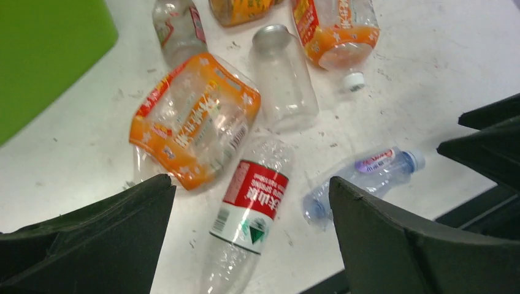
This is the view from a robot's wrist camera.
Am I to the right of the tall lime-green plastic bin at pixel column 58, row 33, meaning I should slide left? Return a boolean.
True

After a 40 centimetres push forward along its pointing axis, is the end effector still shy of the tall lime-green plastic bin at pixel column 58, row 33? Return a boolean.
False

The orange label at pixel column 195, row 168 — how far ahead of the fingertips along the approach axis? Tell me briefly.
About 9.1 centimetres, forward only.

